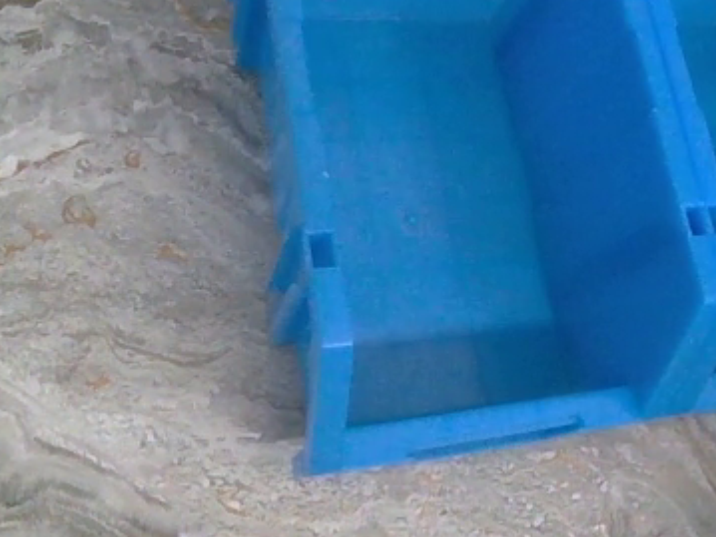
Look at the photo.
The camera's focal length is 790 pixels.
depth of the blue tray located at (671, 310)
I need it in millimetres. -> 293 mm.
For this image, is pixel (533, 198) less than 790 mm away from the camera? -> Yes.
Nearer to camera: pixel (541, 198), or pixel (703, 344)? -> Pixel (703, 344).
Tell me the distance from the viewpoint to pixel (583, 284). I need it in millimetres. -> 355 mm.
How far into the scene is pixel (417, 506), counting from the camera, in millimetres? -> 342 mm.
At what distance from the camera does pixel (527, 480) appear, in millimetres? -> 356 mm.
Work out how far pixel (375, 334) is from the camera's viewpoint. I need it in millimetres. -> 359 mm.
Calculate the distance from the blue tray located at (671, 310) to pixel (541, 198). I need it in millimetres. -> 109 mm.
